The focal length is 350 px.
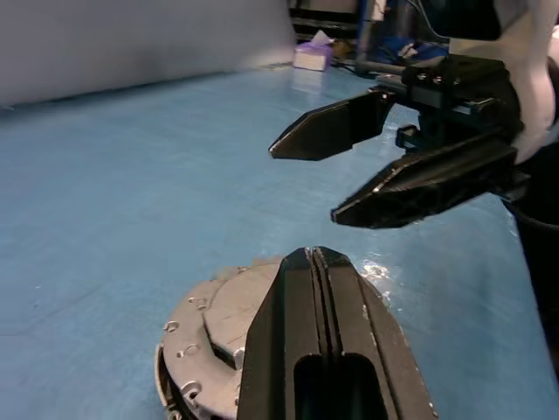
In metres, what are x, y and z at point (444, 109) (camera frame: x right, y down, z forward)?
(0.074, -0.046, 0.155)

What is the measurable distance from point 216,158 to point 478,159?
30.3cm

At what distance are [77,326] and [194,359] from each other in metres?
0.09

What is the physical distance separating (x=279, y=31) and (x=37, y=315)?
901mm

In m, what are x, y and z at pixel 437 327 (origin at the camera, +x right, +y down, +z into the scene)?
(0.093, 0.069, 0.205)

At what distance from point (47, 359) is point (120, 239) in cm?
10.1

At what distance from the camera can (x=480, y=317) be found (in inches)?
8.56

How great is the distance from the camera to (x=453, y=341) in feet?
0.65

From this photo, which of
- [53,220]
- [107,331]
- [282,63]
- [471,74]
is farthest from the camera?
[282,63]

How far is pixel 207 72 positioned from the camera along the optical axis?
29.80 inches

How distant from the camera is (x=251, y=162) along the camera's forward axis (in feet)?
1.29

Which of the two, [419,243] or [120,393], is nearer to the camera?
[120,393]

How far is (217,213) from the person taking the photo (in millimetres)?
293

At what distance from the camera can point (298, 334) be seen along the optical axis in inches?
2.55

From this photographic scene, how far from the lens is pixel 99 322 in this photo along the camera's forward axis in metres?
0.19

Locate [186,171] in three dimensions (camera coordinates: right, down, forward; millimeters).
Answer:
(-98, -42, 355)

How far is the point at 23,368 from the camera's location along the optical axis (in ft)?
0.52

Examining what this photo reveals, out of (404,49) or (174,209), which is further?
(404,49)

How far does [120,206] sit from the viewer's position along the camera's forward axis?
0.29 metres

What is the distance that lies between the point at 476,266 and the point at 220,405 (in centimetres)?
22.5

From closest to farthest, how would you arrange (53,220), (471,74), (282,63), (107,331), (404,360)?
(404,360), (471,74), (107,331), (53,220), (282,63)

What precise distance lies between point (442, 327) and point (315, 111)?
0.15 m

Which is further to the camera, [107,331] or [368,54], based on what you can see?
[368,54]
